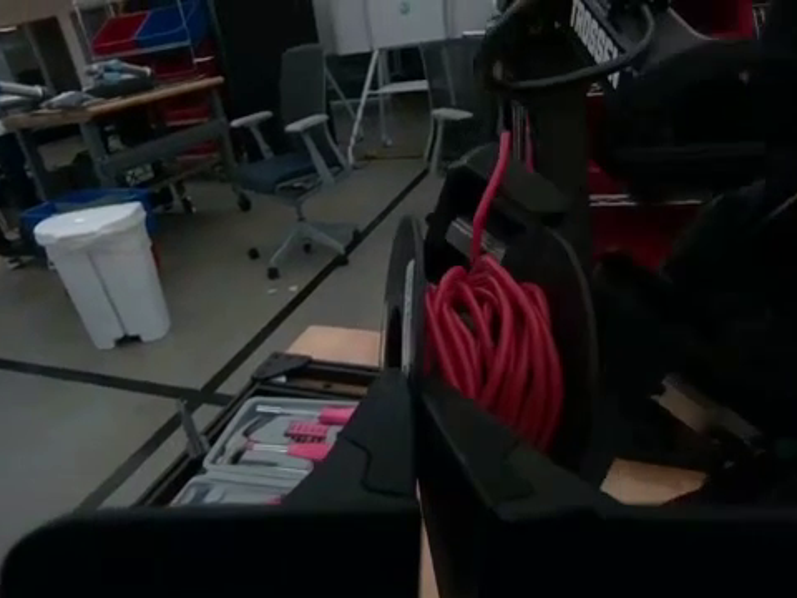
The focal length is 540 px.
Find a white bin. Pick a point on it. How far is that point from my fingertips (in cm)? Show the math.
Where the fingertips would meet: at (420, 397), depth ≈ 11.0 cm
White bin: at (95, 240), depth ≈ 226.2 cm
Forward = object depth − fingertip depth = 226.2 − 11.0 = 215.2 cm
Right of the fingertips ≈ -117.3 cm
Down from the fingertips ≈ -28.8 cm
Total distance = √(forward² + right² + down²) = √(215.2² + (-117.3)² + (-28.8)²) = 246.8 cm
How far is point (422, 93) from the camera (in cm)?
525.3
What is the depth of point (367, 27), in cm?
482.3
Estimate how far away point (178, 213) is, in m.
4.421
